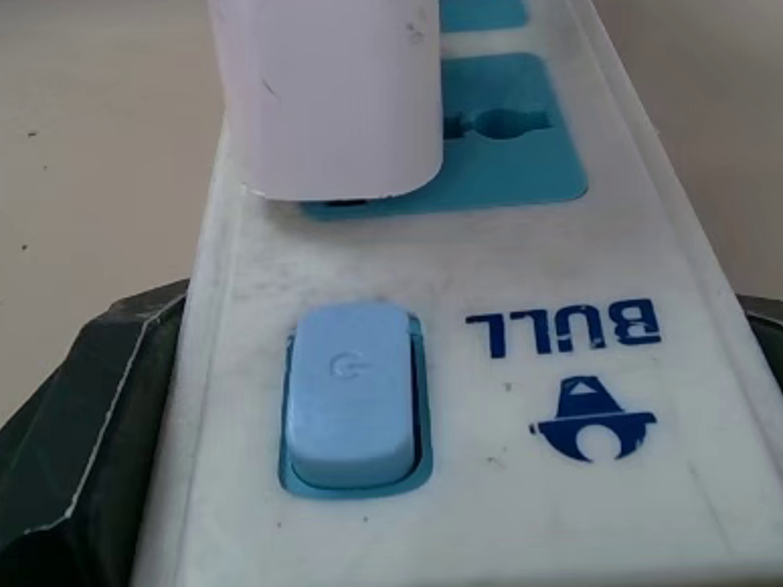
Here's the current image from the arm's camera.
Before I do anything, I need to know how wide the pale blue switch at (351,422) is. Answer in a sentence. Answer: The pale blue switch at (351,422) has a width of 1.1 cm.
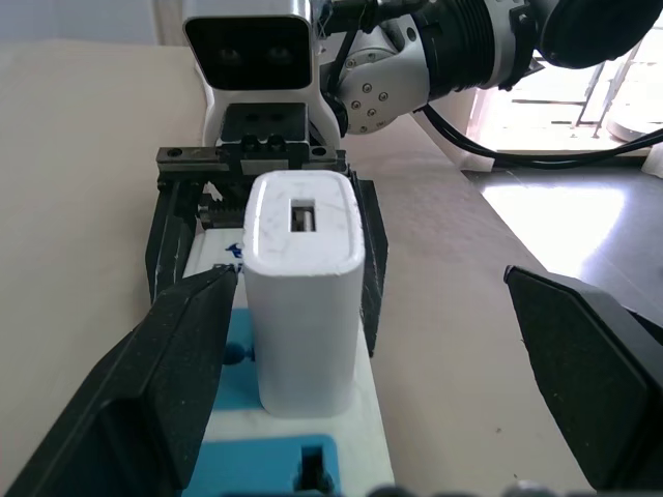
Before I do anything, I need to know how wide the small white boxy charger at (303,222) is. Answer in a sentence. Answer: The small white boxy charger at (303,222) has a width of 2.3 cm.
